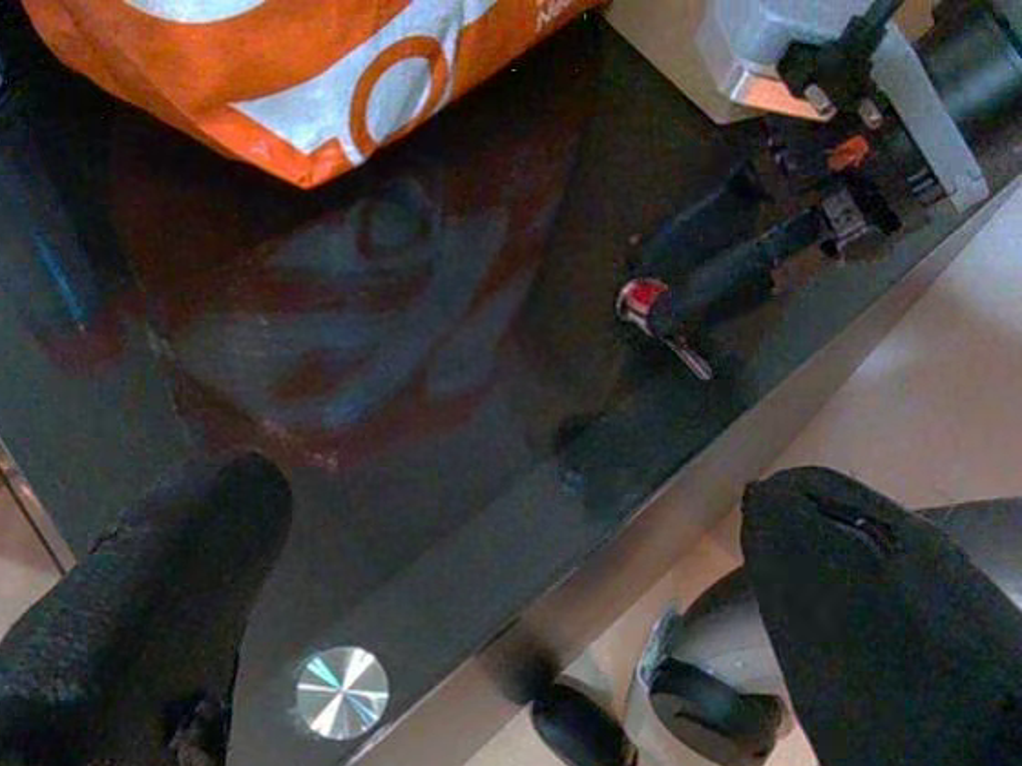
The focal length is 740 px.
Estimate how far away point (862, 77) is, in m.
0.189
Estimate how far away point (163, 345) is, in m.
0.301
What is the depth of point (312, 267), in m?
0.325
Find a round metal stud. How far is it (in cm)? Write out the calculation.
Position in the image: (342, 690)
Opposite edges: (341, 646), (341, 741)
Span in the image = 741 − 646 = 95 px
True span ≈ 2.8 cm
Distance = focal length × true span ÷ span in the image = 740 × 2.8 ÷ 95 = 21.8 cm
